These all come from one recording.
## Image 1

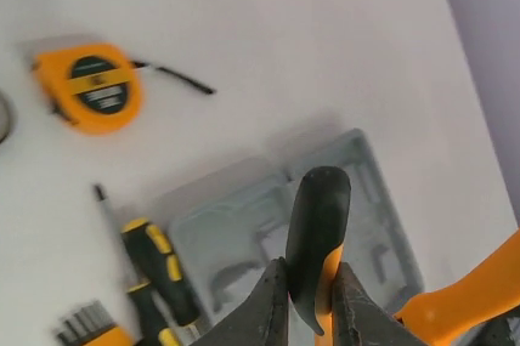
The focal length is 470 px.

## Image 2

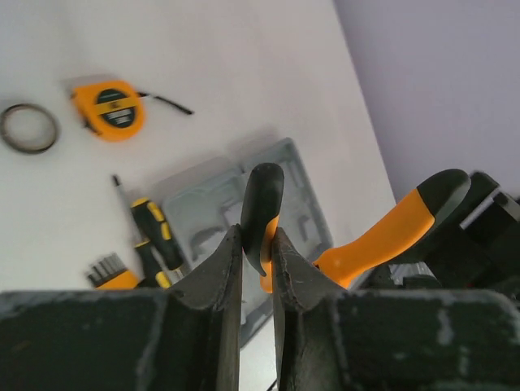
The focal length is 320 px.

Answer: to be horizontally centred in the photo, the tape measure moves right.
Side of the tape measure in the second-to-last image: left.
